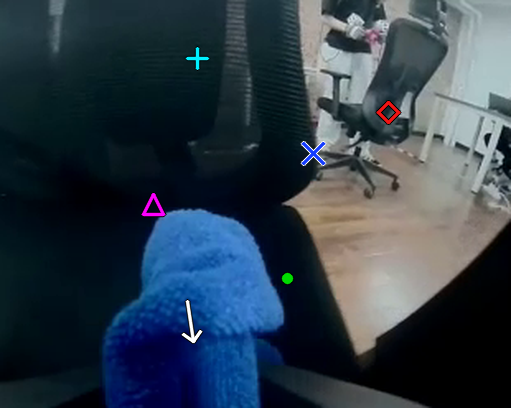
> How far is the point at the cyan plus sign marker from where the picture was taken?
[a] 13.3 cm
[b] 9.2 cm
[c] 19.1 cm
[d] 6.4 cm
c
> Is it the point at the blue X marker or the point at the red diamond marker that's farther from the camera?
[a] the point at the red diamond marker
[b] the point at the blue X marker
a
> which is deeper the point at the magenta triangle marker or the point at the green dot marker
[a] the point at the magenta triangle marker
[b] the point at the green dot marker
a
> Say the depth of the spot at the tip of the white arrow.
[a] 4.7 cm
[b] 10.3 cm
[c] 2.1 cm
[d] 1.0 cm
a
